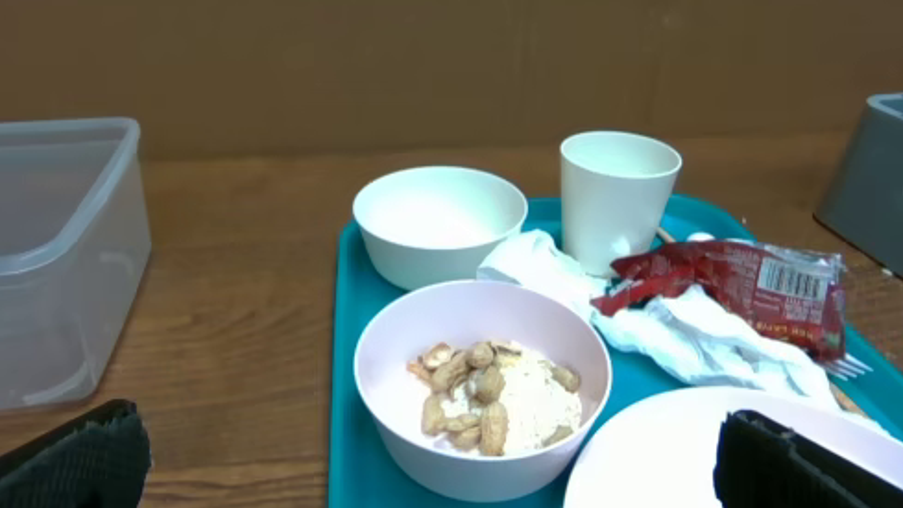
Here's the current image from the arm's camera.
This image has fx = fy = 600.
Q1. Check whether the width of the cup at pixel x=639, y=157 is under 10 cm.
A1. Yes

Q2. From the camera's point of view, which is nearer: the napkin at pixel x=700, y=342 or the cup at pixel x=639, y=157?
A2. The napkin, by the look of it.

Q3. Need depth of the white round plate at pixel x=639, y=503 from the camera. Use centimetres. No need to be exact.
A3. Looks like 26 cm.

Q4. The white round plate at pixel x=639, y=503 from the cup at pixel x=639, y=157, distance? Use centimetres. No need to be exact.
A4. The distance is about 23 cm.

